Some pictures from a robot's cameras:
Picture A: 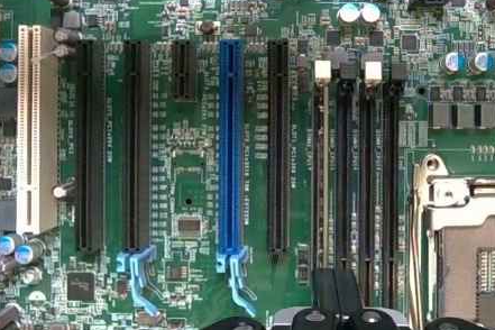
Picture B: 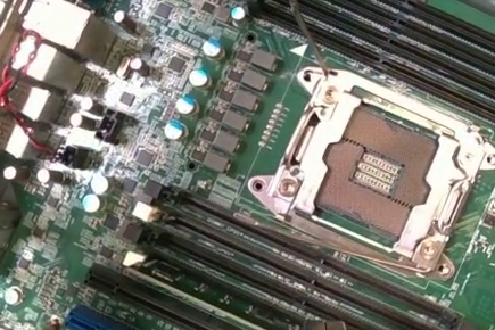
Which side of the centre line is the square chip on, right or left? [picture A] left
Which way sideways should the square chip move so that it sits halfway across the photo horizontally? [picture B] left
